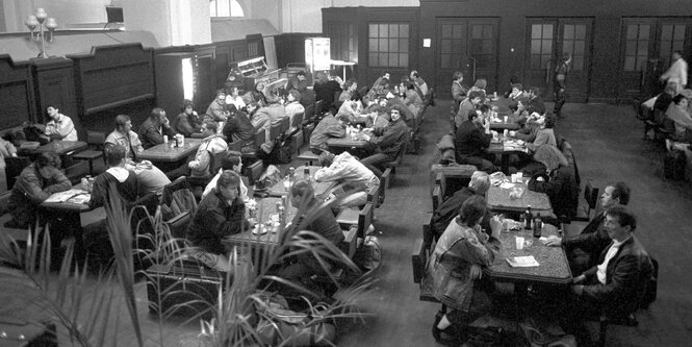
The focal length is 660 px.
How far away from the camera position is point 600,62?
1852cm

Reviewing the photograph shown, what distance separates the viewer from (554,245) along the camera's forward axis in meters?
5.77

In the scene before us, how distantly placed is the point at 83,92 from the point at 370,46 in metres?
11.1

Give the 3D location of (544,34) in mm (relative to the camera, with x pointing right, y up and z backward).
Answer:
(5671, 3949, -18750)

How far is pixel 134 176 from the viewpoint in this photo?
7.12 metres

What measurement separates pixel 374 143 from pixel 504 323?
196 inches

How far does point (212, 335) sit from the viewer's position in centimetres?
276

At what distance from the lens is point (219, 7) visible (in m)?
21.0

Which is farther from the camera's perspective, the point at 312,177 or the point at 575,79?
the point at 575,79

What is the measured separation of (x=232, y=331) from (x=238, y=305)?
0.64ft

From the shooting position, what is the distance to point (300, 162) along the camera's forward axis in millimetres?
11977

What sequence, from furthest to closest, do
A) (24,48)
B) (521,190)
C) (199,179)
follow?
(24,48) → (199,179) → (521,190)

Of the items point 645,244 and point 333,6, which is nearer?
point 645,244

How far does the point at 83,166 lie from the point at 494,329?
7575mm

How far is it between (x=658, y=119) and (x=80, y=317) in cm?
1107

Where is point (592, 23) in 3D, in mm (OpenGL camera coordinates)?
(6890, 4186, -18359)

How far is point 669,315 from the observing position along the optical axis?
619 cm

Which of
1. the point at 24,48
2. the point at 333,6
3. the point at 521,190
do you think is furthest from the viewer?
the point at 333,6

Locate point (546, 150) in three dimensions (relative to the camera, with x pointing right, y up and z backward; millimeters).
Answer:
(2413, 275, -7895)

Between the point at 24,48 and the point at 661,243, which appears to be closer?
the point at 661,243

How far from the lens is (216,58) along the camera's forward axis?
17.4m

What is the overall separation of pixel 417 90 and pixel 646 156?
17.9 ft

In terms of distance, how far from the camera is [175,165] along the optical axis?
1001 centimetres
